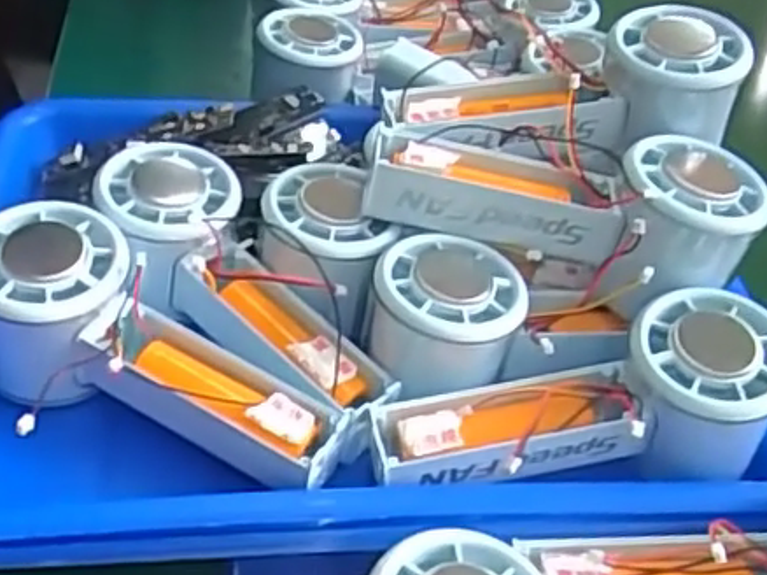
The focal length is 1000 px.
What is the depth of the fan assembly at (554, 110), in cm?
42.3
